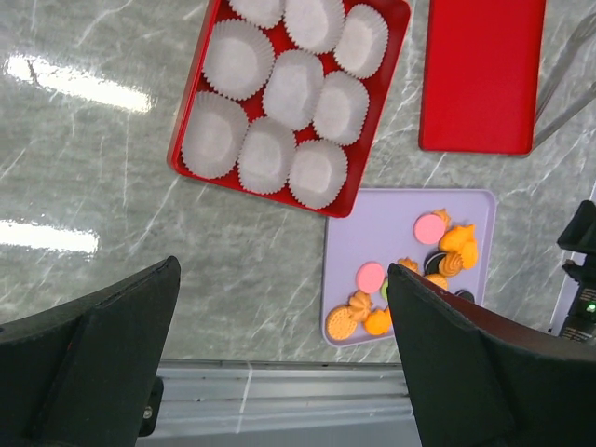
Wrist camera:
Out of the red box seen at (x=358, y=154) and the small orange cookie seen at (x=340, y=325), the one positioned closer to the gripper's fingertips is the red box.
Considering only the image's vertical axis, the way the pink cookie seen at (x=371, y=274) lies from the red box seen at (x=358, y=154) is down.
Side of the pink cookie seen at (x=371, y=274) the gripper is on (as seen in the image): left
